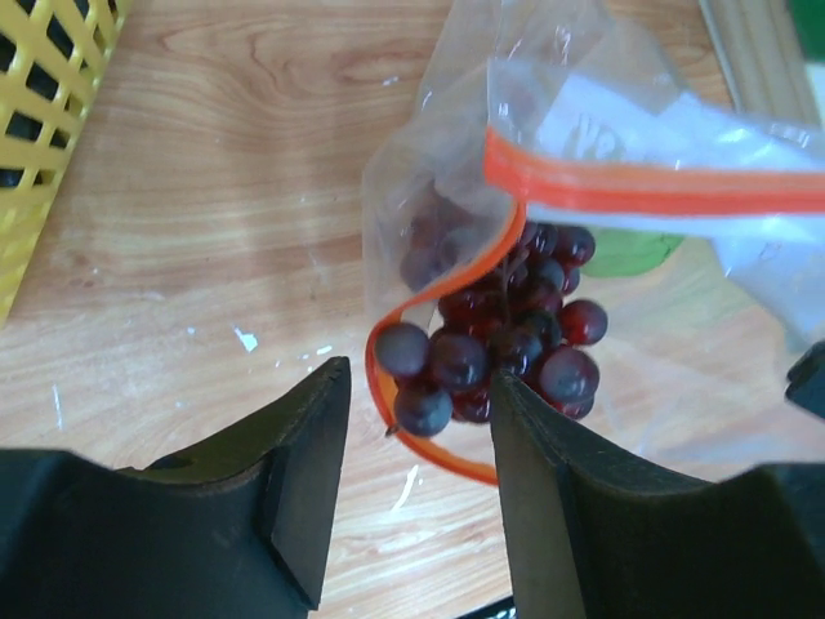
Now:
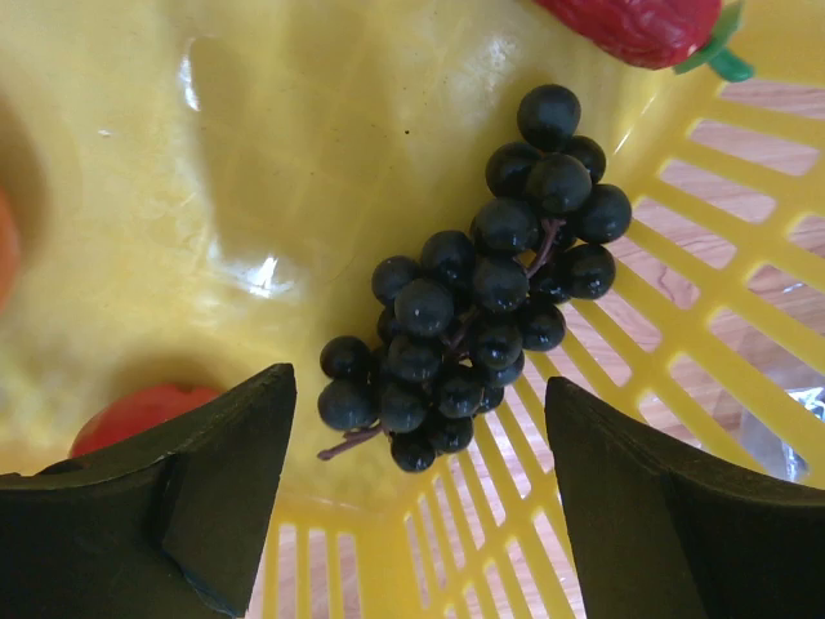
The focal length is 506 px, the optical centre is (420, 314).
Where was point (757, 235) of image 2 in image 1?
out of view
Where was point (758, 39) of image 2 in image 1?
out of view
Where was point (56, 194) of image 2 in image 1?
out of view
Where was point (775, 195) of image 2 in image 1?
out of view
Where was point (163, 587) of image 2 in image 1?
on the gripper
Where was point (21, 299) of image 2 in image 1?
out of view
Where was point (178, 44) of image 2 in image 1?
out of view
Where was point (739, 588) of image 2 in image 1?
on the gripper
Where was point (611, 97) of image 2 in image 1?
out of view
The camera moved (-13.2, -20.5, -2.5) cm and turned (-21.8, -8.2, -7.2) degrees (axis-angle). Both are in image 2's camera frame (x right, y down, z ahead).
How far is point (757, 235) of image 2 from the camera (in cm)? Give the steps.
Match in image 1: out of view, so can't triangulate
Estimated depth ≈ 13.1 cm
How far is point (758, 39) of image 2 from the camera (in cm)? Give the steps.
Match in image 1: out of view, so can't triangulate
Estimated depth ≈ 13.7 cm
